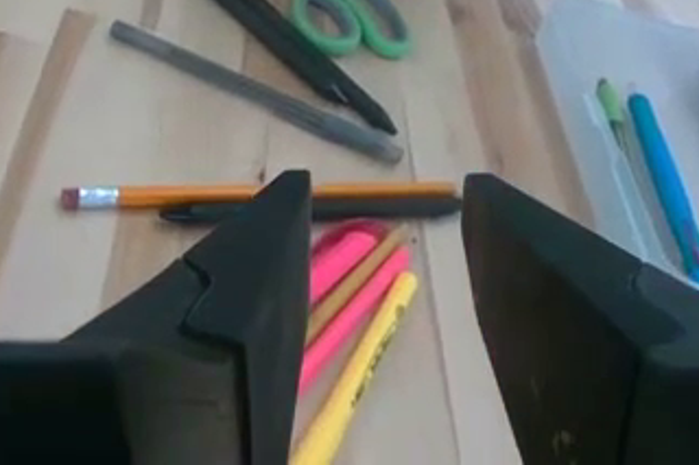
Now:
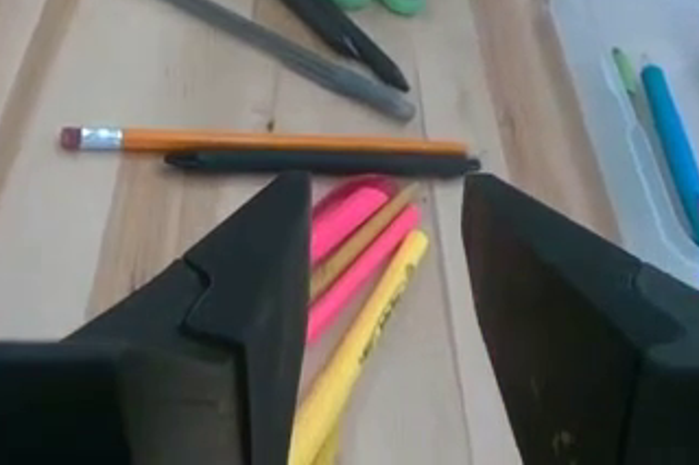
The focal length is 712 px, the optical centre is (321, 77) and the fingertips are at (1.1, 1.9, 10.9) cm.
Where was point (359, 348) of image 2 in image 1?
[351, 390]
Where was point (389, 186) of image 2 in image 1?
[379, 229]
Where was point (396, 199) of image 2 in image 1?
[385, 242]
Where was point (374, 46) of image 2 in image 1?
[362, 92]
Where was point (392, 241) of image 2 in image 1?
[382, 284]
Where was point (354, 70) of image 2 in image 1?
[343, 117]
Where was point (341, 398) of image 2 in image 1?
[335, 440]
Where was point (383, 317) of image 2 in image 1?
[374, 360]
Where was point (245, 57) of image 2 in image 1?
[237, 110]
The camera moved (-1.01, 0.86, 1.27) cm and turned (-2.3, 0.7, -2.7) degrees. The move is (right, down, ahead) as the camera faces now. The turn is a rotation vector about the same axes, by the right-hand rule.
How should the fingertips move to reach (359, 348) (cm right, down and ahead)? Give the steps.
Same point in image 1: (351, 390)
Lens distortion: small
Without the rotation = (351, 390) rotated by (2.3, -0.7, 2.7) degrees = (328, 357)
Disparity in x = 328 - 359 = -31 px
Pixels from centre = 328 - 321 = 7 px
Depth = (focal length · move right - pixels from centre · move ahead) / disparity = (712 · (-1.01) - 7 · 1.27) / (-31) = (-719.12 - 8.89) / (-31) = -728.01 / (-31) = 23.5 cm
Right of the camera = (x - centre x) · depth / focal length = (359 - 321) · 23.5 / 712 = 1.3 cm
Down from the camera = (y - centre y) · depth / focal length = (348 - 77) · 23.5 / 712 = 8.9 cm
From the fingertips = (right, down, depth) - fingertips = (1.3, 8.9, 23.5) - (1.1, 1.9, 10.9) = (0.2, 7.0, 12.6) cm
Would closing now pinch that exact spot? no
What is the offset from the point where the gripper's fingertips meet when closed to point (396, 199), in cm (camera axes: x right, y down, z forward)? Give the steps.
Same point in image 1: (385, 242)
Lens distortion: small
Without the rotation = (385, 242) rotated by (2.3, -0.7, 2.7) degrees = (369, 215)
Disparity in x = 369 - 396 = -27 px
Pixels from centre = 369 - 321 = 48 px
Depth = (focal length · move right - pixels from centre · move ahead) / disparity = (712 · (-1.01) - 48 · 1.27) / (-27) = (-719.12 - 60.96) / (-27) = -780.08 / (-27) = 28.9 cm
Right of the camera = (x - centre x) · depth / focal length = (396 - 321) · 28.9 / 712 = 3.0 cm
Down from the camera = (y - centre y) · depth / focal length = (199 - 77) · 28.9 / 712 = 5.0 cm
From the fingertips = (right, down, depth) - fingertips = (3.0, 5.0, 28.9) - (1.1, 1.9, 10.9) = (1.9, 3.1, 18.0) cm
Would closing now pinch that exact spot? no
